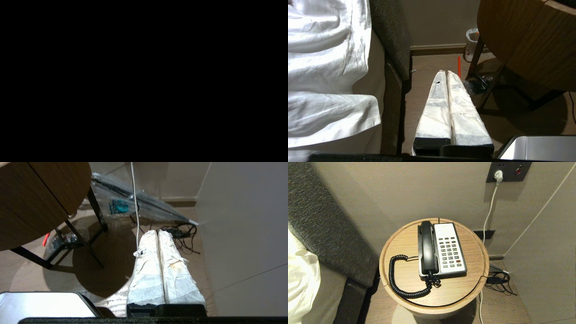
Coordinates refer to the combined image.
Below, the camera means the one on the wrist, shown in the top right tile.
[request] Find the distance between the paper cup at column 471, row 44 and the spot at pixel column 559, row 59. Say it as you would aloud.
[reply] Five hundred forty-five millimetres
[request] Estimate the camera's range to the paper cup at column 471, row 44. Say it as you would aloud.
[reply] Seven hundred sixty-seven millimetres
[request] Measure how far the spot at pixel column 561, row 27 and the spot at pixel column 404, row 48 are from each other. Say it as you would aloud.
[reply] Five hundred sixty-nine millimetres
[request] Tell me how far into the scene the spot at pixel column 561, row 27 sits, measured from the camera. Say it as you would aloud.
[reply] Two hundred ten millimetres
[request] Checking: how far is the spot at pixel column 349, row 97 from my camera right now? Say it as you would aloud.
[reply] Two hundred twenty-one millimetres
